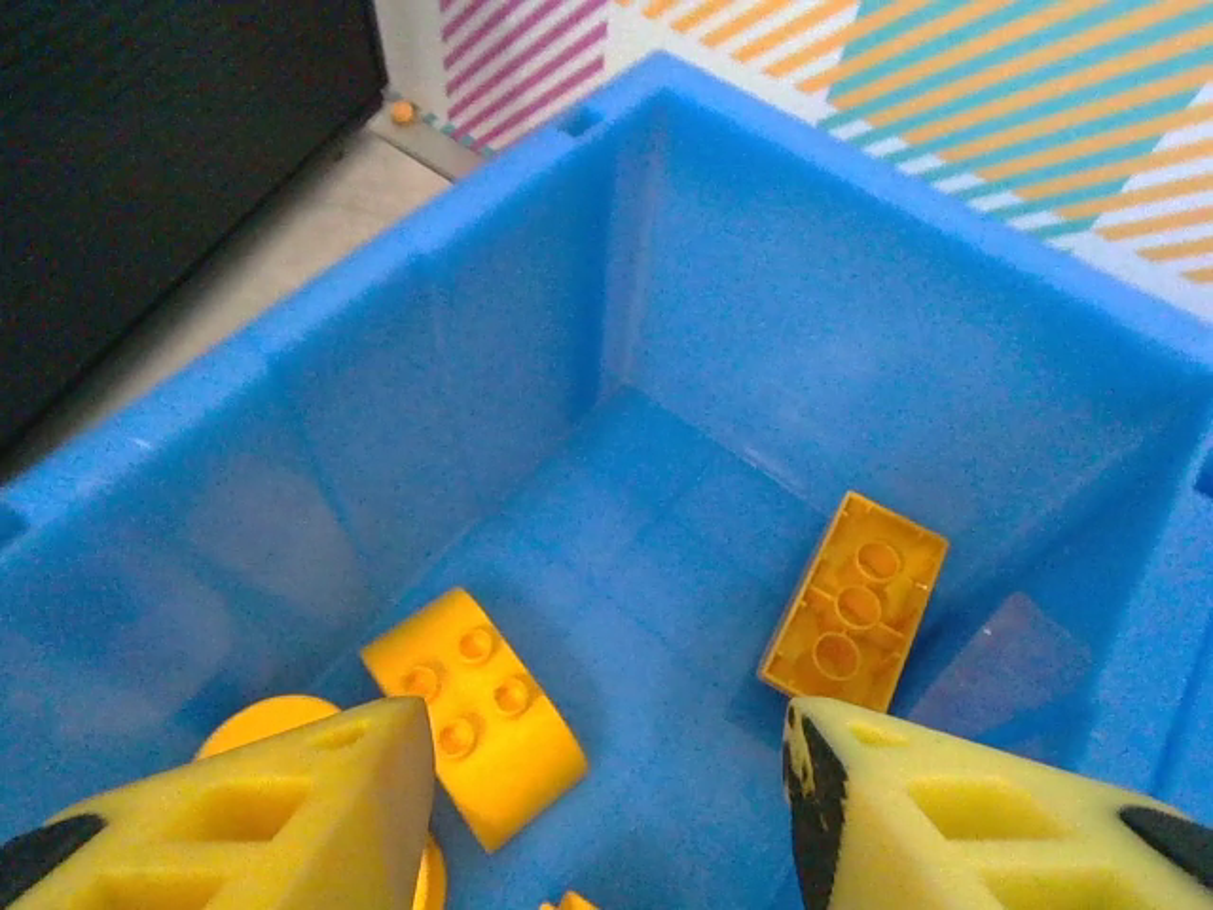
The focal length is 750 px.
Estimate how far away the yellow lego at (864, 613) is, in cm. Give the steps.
Real span ≈ 3.2 cm
Endpoints: (800, 583), (911, 636)
Apparent span = √((911 − 800)² + (636 − 583)²) = 123 px
Depth = focal length × real span / apparent span = 750 × 3.2 / 123 = 19.5 cm
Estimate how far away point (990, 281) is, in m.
0.152
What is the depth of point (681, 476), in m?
0.243
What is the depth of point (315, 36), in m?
0.269
